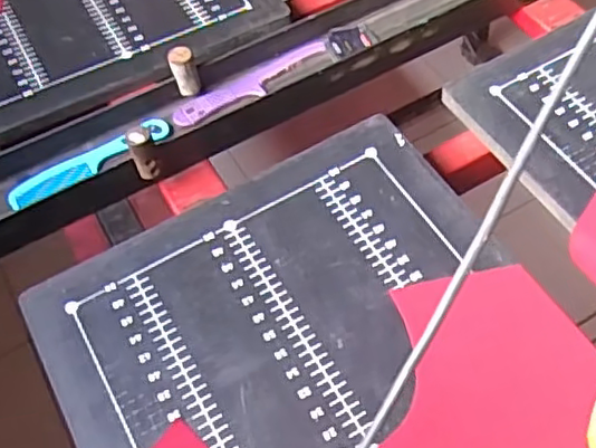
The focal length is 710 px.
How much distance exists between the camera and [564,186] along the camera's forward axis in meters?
0.683

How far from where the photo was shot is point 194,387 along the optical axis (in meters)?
0.601

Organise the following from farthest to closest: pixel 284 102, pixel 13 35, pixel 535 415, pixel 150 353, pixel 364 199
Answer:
pixel 13 35 > pixel 284 102 > pixel 364 199 > pixel 150 353 > pixel 535 415

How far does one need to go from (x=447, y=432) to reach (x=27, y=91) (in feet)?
1.914

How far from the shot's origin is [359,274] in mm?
645

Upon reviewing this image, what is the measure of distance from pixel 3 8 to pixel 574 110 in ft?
2.296

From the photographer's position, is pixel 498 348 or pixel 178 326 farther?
pixel 178 326

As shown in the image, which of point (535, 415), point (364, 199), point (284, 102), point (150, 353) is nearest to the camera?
point (535, 415)

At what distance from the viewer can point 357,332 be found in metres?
0.610

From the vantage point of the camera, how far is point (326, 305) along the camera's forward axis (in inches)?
24.80

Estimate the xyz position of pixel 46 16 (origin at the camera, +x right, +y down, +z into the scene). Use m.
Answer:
(-0.312, -0.258, 0.900)

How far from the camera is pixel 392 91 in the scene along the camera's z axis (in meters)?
2.171

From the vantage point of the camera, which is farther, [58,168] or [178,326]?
[58,168]

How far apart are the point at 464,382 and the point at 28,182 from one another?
0.476m

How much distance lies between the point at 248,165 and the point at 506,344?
1.388 metres

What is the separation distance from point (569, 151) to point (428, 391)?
0.302 m

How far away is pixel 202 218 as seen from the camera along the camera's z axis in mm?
694

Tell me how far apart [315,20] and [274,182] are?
221mm

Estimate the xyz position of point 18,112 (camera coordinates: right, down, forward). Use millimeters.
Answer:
(-308, -123, 802)

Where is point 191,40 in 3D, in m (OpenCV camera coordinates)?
(-0.126, -0.218, 0.853)

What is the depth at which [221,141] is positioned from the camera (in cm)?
74.4

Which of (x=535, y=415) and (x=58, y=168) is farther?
(x=58, y=168)

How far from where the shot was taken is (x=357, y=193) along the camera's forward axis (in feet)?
2.278
